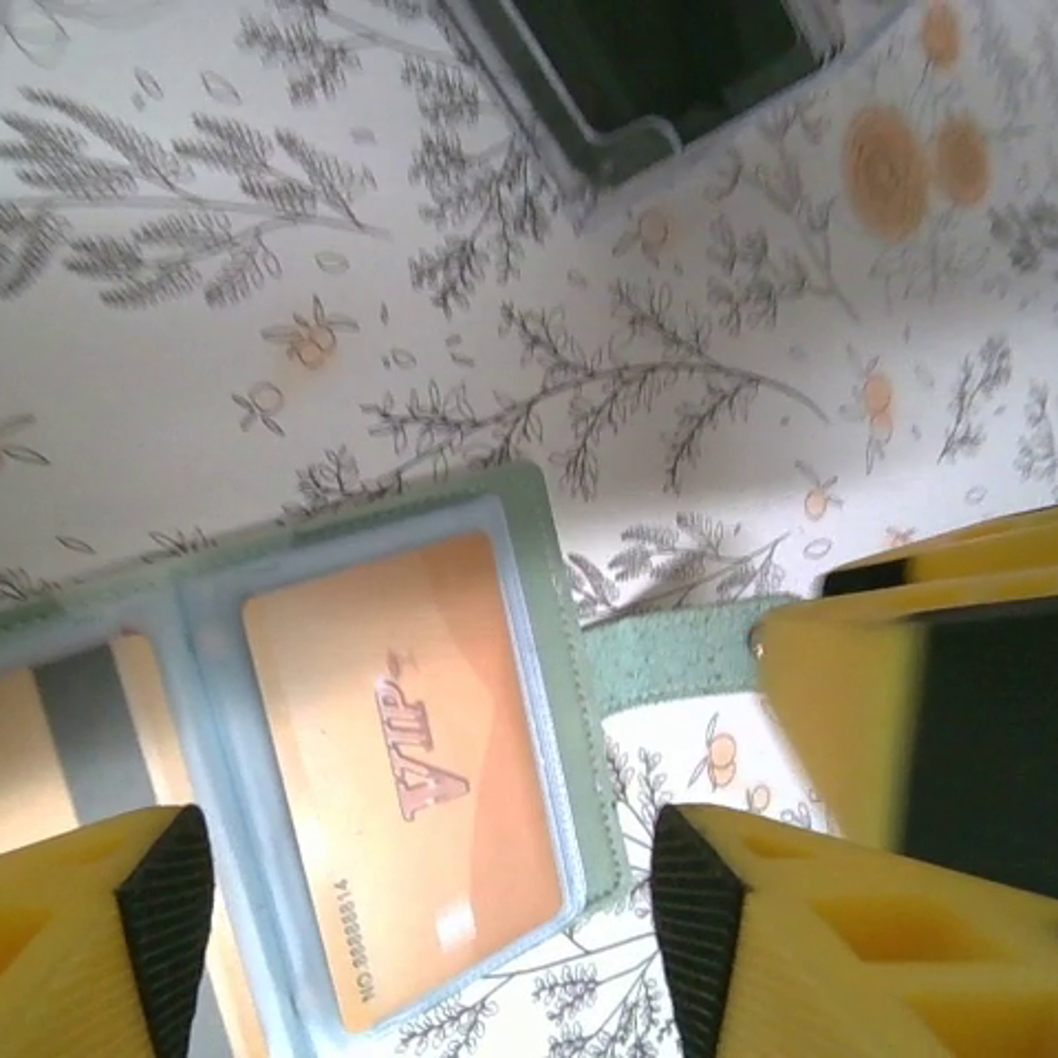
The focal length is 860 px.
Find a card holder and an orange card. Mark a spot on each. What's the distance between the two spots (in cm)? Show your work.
Card holder: pixel (170, 644), depth ≈ 15.0 cm
Orange card: pixel (386, 660), depth ≈ 16.6 cm
Difference in the image plane ≈ 3.7 cm
Depth difference = 16.6 − 15.0 = 1.6 cm
Straight-line distance = √(difference in the image plane² + depth difference²) = √(3.7² + 1.6²) = 4.0 cm
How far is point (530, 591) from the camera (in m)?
0.18
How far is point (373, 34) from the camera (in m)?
0.17
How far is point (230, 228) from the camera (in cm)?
16.0
